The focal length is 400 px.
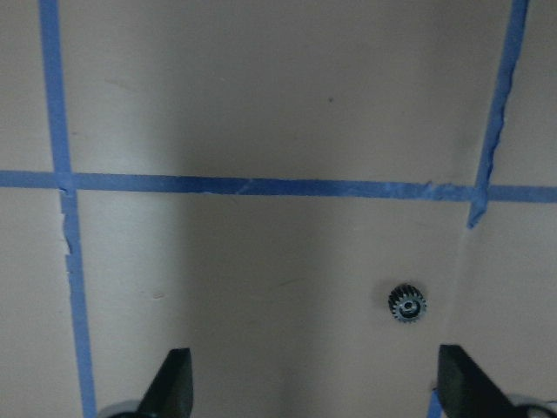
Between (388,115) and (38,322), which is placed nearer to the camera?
(388,115)

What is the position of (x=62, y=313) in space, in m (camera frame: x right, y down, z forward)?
(-0.136, 0.065, 0.248)

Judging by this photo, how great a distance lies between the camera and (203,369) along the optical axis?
26.3cm

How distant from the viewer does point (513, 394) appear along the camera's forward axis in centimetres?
27.6

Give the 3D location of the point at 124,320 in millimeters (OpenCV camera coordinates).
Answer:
(-99, 70, 251)

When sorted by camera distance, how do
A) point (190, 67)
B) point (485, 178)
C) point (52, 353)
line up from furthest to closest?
point (52, 353) → point (485, 178) → point (190, 67)

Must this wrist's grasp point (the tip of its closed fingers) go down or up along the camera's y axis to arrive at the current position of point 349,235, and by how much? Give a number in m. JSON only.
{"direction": "up", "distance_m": 0.042}

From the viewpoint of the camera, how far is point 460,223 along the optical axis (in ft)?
0.783

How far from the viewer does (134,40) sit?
0.205m

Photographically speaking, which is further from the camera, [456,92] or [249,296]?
[249,296]

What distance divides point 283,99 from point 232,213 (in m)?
0.070

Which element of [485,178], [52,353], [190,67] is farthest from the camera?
[52,353]

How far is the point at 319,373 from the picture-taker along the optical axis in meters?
0.266

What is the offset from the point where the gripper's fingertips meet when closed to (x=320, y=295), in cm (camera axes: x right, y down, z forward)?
(1.2, -0.4, 8.9)

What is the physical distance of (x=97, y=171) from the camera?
0.734 feet

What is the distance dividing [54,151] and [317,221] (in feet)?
0.496

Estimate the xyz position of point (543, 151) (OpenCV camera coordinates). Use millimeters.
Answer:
(148, -32, 228)

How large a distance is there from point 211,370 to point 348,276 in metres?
0.110

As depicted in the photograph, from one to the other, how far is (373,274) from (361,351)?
55mm

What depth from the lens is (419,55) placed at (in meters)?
0.211

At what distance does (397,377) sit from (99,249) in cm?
20.7

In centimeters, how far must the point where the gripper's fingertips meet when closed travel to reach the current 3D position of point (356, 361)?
11.8

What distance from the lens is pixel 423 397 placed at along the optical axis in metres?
0.275

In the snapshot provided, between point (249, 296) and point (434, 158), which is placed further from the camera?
point (249, 296)

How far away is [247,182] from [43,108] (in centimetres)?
11.4

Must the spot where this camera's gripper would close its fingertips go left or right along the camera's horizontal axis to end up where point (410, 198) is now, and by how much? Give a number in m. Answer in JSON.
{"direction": "right", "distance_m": 0.062}

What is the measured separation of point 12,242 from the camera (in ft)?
0.768
